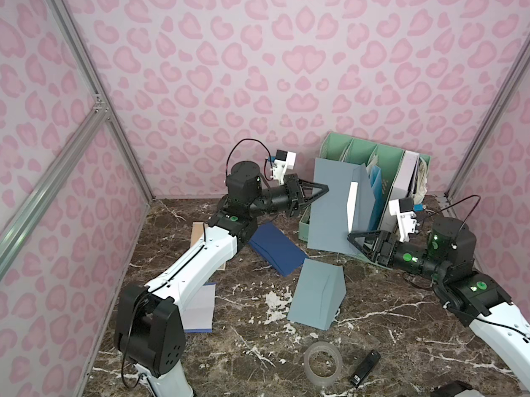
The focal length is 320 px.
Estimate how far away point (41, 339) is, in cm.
74.0
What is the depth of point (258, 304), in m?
0.950
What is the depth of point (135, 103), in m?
0.980
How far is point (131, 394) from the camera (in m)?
0.798
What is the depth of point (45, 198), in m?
0.710
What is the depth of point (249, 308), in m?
0.940
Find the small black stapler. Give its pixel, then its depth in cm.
(364, 370), 79.6 cm
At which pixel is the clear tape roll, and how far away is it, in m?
(326, 346), 0.827 m
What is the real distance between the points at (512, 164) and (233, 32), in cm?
90.1
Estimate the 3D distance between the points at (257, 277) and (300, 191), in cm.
42.4
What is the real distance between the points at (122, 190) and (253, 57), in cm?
63.1
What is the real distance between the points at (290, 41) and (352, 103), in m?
0.268
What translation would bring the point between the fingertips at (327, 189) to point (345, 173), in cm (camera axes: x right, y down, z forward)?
4.5, -3.9, 1.8
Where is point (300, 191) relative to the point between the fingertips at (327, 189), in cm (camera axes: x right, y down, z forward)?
-6.3, 0.8, -3.3
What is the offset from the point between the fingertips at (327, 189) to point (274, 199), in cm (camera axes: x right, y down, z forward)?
-11.9, 2.7, -4.8
